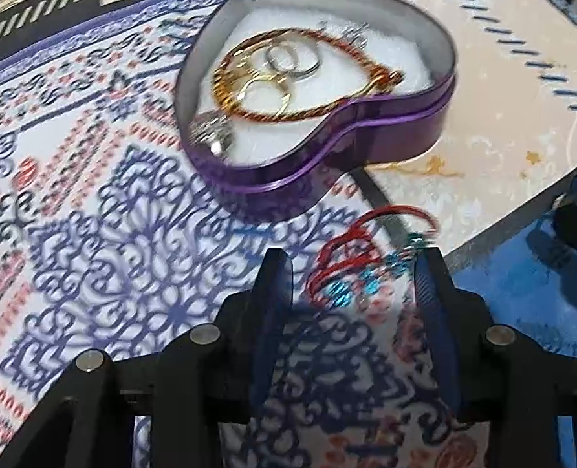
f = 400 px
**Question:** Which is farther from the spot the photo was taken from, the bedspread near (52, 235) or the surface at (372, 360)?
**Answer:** The bedspread near (52, 235) sits farther back.

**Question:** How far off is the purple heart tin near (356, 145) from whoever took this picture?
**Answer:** The camera is 12.7 cm from the purple heart tin near (356, 145).

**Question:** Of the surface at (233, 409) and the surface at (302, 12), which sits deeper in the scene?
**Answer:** The surface at (302, 12), it's more distant.

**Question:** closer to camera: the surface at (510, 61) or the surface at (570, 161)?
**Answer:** The surface at (570, 161) is closer to the camera.

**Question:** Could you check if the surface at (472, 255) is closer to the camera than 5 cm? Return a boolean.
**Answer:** false

